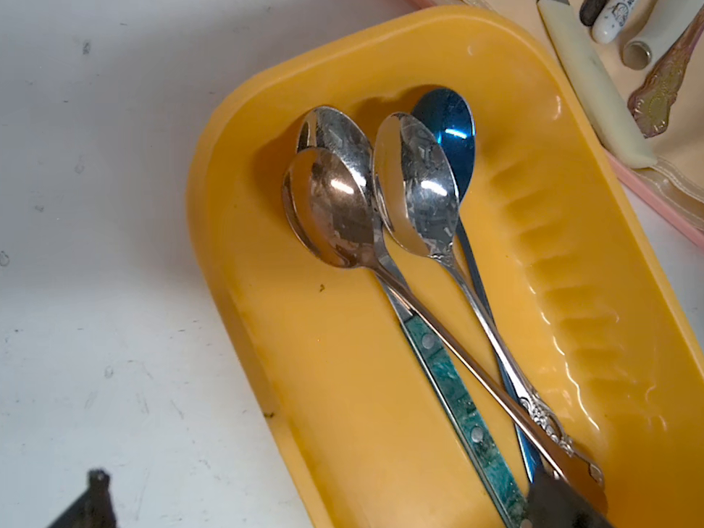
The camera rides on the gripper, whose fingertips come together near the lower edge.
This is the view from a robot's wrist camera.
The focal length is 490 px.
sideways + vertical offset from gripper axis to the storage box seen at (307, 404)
left 0.6 cm and down 7.7 cm
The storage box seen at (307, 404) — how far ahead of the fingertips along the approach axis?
about 9.7 cm
